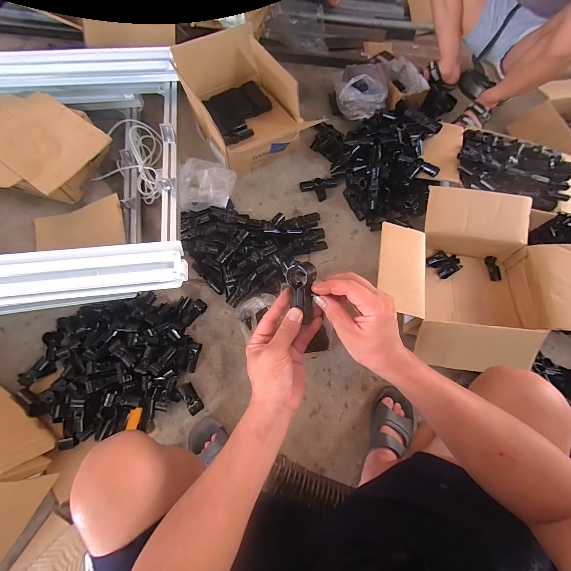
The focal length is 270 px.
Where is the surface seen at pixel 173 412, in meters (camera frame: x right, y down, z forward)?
(-0.297, 0.337, 0.713)

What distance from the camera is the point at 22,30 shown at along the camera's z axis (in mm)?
1319

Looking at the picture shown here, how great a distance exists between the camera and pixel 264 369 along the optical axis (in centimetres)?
32.2

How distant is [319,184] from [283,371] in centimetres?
81.3

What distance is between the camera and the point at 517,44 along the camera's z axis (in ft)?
3.386

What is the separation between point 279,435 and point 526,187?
3.419 ft

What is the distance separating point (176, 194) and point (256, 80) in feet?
2.084

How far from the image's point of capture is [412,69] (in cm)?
118.9

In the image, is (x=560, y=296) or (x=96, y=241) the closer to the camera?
(x=560, y=296)

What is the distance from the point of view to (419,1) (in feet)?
5.052

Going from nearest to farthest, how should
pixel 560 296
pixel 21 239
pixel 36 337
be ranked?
1. pixel 560 296
2. pixel 36 337
3. pixel 21 239

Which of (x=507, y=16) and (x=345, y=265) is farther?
(x=507, y=16)

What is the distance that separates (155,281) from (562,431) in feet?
2.494

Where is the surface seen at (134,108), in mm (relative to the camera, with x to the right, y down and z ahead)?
(-603, -707, 1069)

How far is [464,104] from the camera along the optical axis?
118.3 centimetres

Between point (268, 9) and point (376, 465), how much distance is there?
6.267 ft

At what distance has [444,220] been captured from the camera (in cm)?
80.6

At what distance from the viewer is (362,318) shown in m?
0.324

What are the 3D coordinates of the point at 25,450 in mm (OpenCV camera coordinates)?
(-614, 388, 632)

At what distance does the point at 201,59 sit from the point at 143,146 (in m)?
0.368

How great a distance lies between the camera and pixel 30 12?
124.7 centimetres

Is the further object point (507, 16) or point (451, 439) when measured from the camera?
point (507, 16)

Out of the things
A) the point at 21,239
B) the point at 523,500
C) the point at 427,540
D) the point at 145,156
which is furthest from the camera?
the point at 145,156
